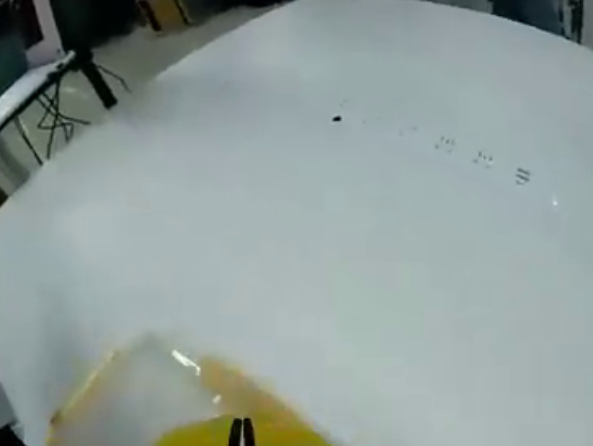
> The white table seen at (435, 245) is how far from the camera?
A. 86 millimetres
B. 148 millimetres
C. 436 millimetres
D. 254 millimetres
D
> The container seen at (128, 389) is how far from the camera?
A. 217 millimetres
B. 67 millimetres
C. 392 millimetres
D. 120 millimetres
A
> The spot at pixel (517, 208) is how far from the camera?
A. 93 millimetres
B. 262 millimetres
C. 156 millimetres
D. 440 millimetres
B
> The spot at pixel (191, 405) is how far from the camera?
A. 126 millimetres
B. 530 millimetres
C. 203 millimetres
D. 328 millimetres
C
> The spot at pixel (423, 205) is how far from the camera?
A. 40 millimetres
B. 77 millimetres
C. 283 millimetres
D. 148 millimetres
C
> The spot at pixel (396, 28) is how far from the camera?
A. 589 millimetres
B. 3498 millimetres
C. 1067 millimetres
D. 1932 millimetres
A
